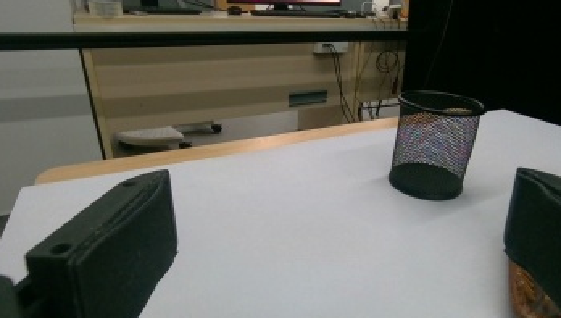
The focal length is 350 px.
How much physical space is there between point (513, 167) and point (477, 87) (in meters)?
0.976

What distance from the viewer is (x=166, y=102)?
4.682 ft

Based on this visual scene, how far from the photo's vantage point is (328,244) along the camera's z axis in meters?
0.297

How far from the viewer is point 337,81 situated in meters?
1.695

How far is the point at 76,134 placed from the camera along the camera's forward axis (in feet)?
4.287

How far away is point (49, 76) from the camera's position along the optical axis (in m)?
1.207

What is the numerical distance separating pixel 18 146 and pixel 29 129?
2.65 inches

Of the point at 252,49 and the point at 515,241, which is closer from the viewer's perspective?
the point at 515,241

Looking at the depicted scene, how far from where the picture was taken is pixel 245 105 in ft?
5.165

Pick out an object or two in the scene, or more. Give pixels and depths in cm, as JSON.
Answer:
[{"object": "cup", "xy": [432, 144], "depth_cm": 34.3}, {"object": "hairbrush", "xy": [540, 313], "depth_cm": 20.5}]

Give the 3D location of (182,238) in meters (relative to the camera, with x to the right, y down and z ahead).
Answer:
(-0.083, 0.068, 0.306)

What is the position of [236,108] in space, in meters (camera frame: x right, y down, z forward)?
(-0.192, -0.221, 1.563)

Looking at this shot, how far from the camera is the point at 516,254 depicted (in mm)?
83

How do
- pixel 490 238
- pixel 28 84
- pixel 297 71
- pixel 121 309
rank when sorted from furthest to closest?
pixel 297 71 → pixel 28 84 → pixel 490 238 → pixel 121 309

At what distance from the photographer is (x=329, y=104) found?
1735 millimetres

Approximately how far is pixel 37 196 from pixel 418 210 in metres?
0.386

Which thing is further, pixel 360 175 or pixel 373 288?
pixel 360 175

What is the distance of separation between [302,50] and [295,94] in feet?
0.653
